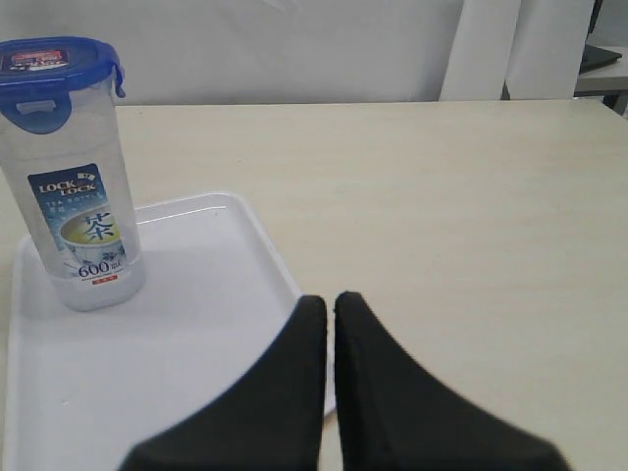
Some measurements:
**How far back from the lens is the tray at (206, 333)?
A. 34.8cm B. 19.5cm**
A.

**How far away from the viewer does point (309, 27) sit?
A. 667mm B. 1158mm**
A.

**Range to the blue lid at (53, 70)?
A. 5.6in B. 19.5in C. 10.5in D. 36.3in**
C.

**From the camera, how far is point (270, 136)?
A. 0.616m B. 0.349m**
A.

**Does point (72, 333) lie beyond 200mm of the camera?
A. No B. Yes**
B.

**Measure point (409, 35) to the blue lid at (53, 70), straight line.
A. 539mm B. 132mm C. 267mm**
A.

